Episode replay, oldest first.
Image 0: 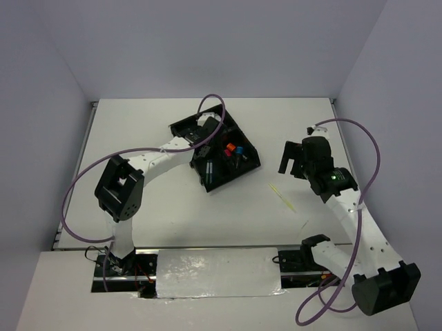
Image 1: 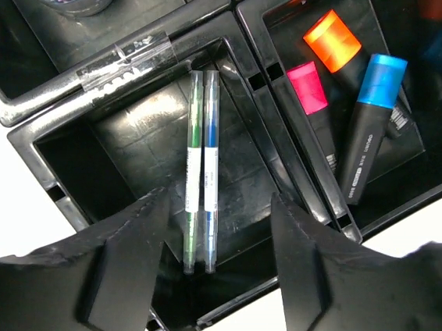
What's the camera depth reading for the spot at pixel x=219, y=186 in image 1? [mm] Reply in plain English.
Depth: 235 mm.
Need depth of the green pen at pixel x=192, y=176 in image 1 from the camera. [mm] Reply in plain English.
Somewhere near 223 mm.
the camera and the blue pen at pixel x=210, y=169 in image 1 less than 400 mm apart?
Yes
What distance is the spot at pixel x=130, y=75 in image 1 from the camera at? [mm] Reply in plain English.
Roughly 141 mm from the viewpoint.
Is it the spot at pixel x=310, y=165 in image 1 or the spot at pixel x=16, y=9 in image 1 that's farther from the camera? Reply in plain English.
It's the spot at pixel x=16, y=9 in image 1.
